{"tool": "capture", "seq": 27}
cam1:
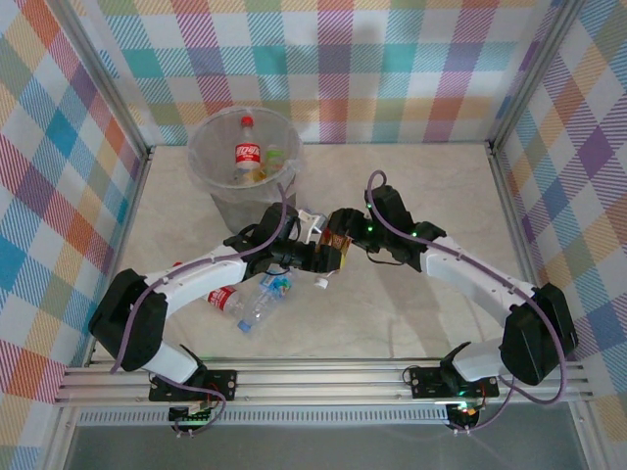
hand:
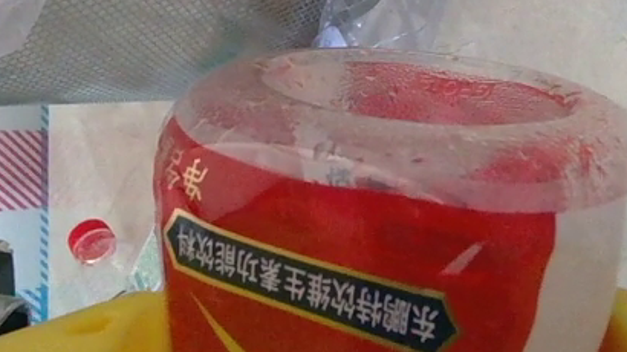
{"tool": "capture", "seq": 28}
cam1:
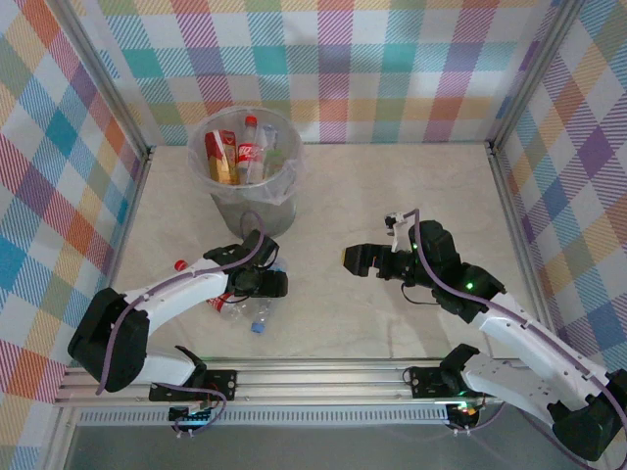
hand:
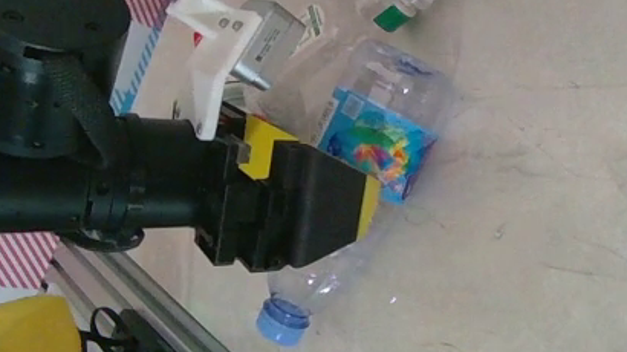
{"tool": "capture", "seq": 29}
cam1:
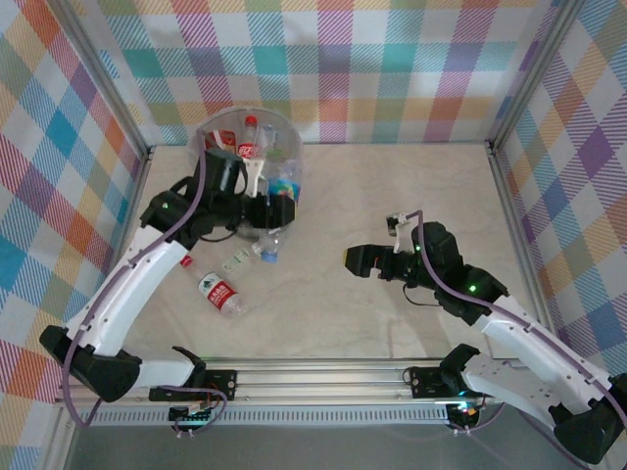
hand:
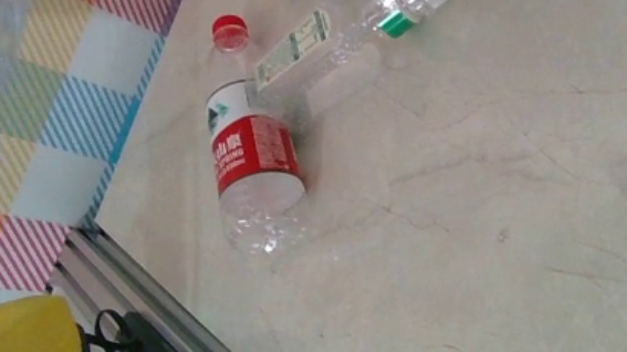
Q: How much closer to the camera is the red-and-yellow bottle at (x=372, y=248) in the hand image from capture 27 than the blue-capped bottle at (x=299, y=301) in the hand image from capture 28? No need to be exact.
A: 13 in.
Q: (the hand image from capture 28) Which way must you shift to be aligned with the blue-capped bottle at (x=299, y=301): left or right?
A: Left.
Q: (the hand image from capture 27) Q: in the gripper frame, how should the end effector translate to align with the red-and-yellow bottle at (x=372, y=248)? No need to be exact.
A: Left by 0 in and up by 1 in.
